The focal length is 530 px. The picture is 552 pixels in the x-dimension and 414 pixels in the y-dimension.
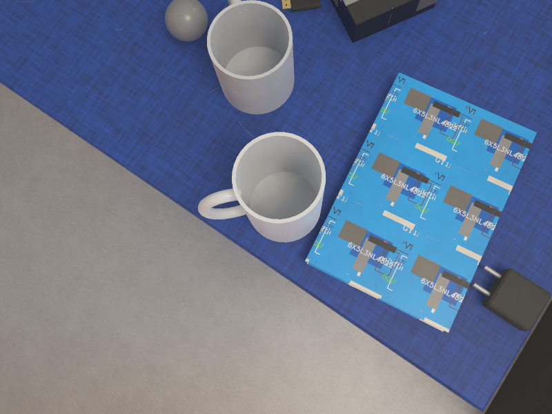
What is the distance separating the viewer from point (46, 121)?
5.082ft

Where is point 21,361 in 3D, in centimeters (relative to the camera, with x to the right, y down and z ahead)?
(-68.2, 41.4, 142.0)

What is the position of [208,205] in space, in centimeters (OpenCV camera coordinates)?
(-5.4, -0.1, 42.5)

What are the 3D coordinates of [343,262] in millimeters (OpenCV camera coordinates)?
(61, 50, 482)

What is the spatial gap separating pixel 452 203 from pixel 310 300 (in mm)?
960

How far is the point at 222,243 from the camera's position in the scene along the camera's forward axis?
1453 millimetres

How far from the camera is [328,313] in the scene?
140.2cm

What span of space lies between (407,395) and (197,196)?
41.31 inches

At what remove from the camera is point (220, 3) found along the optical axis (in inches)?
22.05

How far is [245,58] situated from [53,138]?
117.0 cm

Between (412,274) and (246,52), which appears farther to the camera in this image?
(246,52)

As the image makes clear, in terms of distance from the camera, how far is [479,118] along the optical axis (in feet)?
1.646

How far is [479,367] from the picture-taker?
1.565 feet

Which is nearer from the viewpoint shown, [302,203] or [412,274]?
[412,274]

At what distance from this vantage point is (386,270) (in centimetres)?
47.9

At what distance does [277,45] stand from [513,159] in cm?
25.0

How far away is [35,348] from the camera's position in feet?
4.673

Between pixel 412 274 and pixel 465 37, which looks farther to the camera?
pixel 465 37

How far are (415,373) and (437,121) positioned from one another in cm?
101.8

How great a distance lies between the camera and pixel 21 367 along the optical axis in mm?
1417

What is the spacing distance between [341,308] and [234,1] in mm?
297
